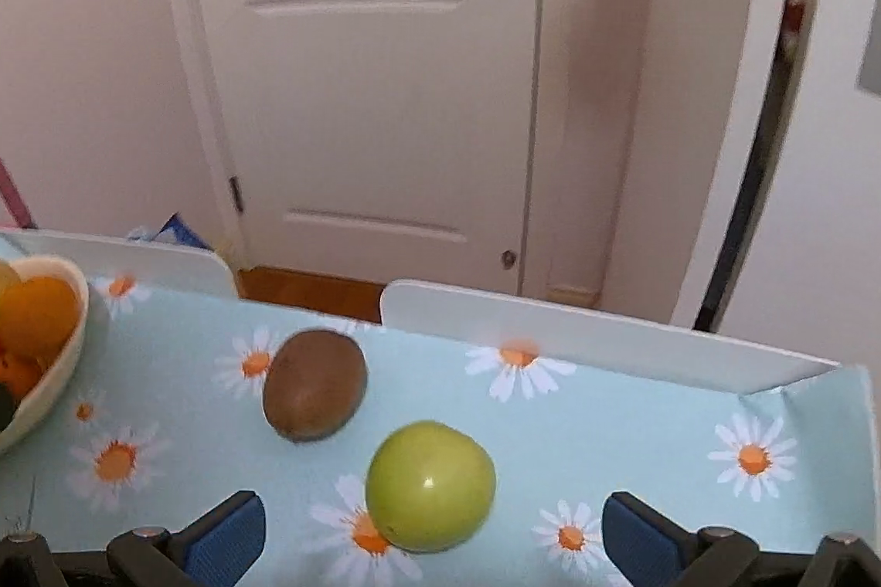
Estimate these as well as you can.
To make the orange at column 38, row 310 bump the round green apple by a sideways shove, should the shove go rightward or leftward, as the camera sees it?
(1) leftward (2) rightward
2
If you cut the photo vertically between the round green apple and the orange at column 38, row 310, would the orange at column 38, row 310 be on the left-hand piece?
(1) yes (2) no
1
